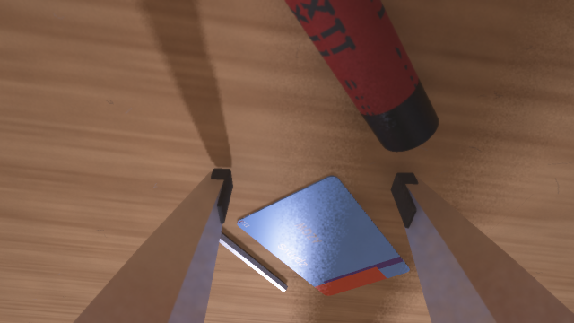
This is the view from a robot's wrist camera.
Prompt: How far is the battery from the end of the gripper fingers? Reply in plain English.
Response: 5.3 centimeters.

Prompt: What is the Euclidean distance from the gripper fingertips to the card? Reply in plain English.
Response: 4.3 centimeters from the fingertips.

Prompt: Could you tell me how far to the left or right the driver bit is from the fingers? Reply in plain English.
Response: I'd say 2.8 centimeters left.

